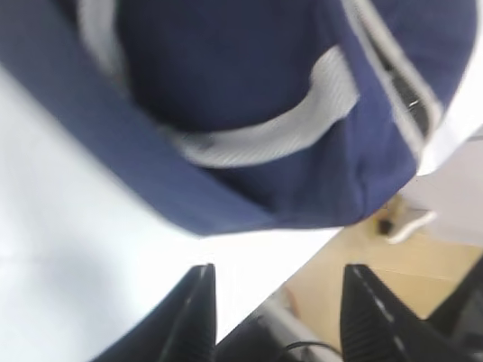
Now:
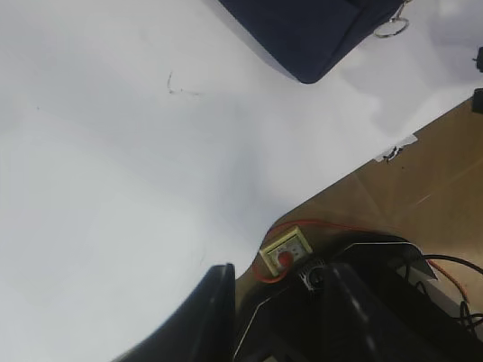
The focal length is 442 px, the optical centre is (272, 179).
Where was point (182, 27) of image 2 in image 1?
[14, 163]
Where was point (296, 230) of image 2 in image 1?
hidden
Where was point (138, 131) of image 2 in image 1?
out of view
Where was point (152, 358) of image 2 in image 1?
on the gripper
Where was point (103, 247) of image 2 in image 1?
out of view
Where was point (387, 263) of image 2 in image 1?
hidden
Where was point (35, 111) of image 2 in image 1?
out of view
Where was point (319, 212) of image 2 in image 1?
hidden
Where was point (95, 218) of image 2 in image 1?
out of view
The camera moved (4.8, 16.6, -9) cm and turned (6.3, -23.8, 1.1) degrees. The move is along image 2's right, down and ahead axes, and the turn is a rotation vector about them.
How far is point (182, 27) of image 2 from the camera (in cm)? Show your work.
Same point in image 1: (14, 163)
Lens distortion: small
With the camera's turn undone = (14, 163) rotated by (-6.3, 23.8, -1.1) degrees = (222, 214)
Disparity in y = 214 - 27 = 187 px
Pixels from centre = 214 - 179 = 35 px
Depth = (focal length * move down - pixels from centre * move ahead) / disparity = (442 * 16.6 - 35 * (-9)) / 187 = (7337.2 - (-315)) / 187 = 7652.2 / 187 = 40.9 cm
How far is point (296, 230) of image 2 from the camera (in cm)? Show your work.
Same point in image 1: hidden, so can't triangulate
Depth by eye ~ 114.6 cm
